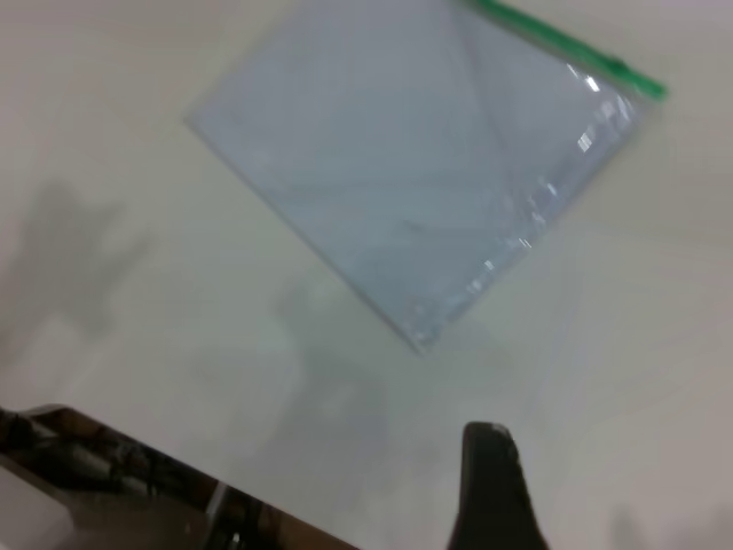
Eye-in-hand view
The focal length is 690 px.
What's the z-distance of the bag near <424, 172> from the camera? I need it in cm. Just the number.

52.0

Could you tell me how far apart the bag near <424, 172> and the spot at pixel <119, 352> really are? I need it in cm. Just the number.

28.2

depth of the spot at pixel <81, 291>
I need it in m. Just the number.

0.598

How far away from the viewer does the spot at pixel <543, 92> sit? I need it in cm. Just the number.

50.8

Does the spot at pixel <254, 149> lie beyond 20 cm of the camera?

yes

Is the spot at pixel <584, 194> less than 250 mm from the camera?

no

